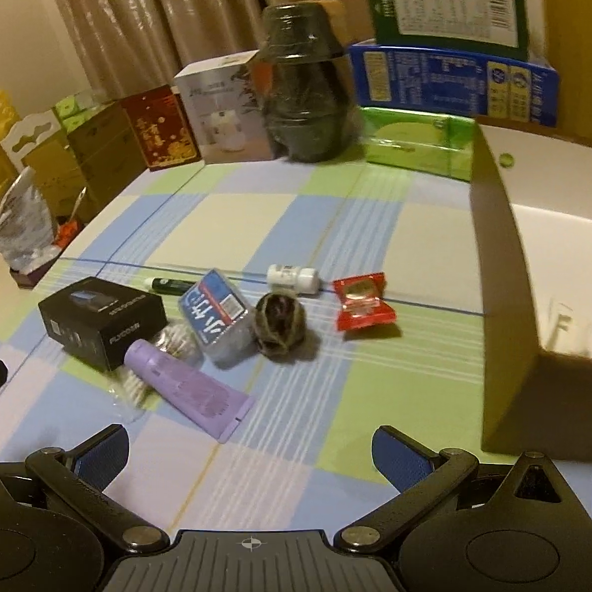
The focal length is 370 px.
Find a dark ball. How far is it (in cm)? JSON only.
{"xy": [279, 320], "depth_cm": 30.5}
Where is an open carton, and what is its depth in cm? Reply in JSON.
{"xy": [516, 302], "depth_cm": 18.1}
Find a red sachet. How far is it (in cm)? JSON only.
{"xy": [363, 300], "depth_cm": 30.9}
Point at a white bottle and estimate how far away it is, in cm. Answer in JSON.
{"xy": [294, 277], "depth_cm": 35.7}
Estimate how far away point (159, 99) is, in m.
0.539
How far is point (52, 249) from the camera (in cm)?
107.1
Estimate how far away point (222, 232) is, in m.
0.471
